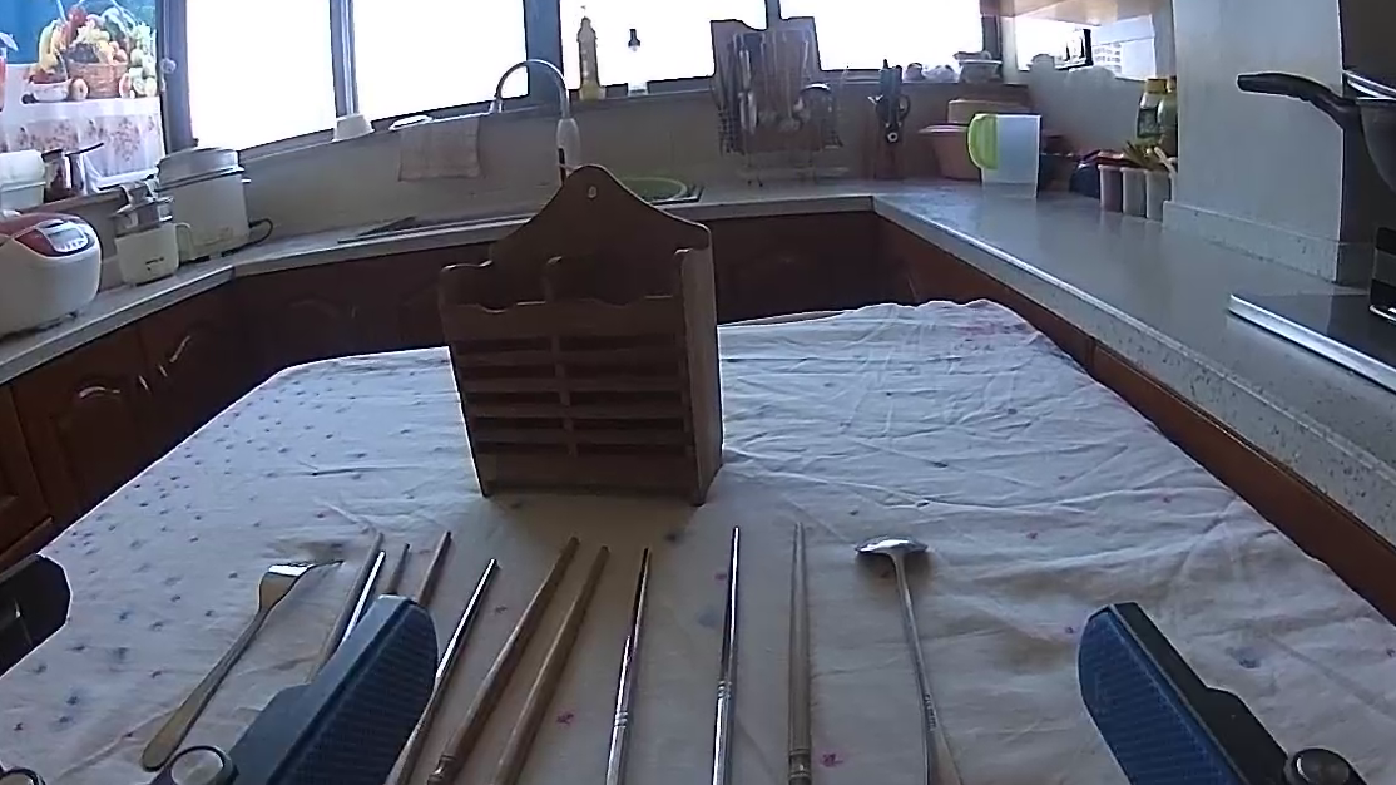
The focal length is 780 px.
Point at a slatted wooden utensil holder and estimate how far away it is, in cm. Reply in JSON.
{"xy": [580, 332], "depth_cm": 40.7}
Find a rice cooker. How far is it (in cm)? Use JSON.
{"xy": [204, 179], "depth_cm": 162.3}
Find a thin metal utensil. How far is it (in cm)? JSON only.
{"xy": [941, 780], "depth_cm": 22.2}
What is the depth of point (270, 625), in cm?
31.1
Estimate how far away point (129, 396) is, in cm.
109.1
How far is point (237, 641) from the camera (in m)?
0.30
